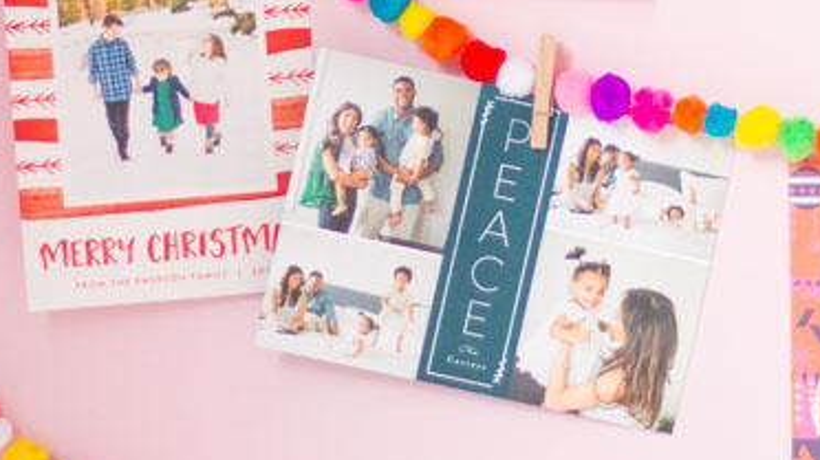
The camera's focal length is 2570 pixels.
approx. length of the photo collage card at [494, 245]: 173 mm
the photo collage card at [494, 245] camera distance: 1047 mm
